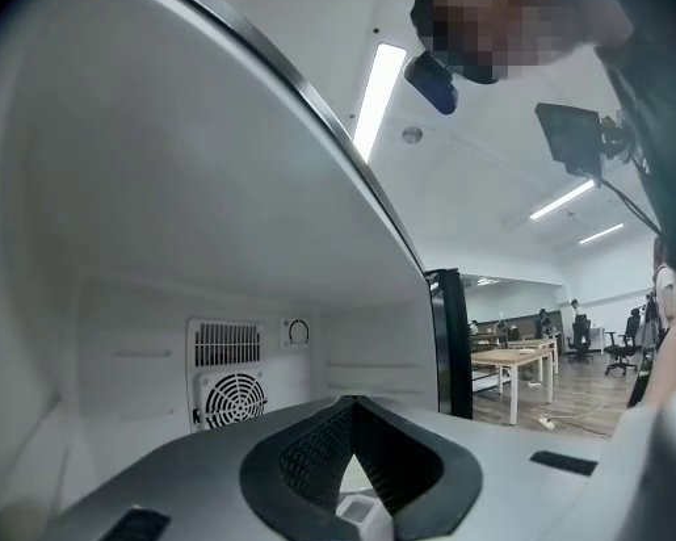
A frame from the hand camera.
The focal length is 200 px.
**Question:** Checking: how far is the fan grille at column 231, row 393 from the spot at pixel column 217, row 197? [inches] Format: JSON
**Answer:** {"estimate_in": 8.5}

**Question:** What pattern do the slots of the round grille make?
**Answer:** Concentric rings

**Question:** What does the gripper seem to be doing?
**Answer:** Reaching into a fridge-like compartment

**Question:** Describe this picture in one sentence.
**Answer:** A gripper with black jaws is in front of an open white compartment with vents on its back wall, with a person overhead and an office with tables and chairs to the right.

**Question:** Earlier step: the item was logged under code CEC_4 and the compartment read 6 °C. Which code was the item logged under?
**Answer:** The item was logged under code CEC_4.

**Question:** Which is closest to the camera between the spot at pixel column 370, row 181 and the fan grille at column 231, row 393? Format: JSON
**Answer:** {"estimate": "spot at pixel column 370, row 181"}

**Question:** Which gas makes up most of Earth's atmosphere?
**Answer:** Nitrogen

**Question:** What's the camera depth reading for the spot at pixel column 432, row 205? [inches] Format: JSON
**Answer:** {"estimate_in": 127.7}

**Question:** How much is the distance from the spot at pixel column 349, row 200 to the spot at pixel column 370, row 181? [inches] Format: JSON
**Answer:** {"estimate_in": 0.9}

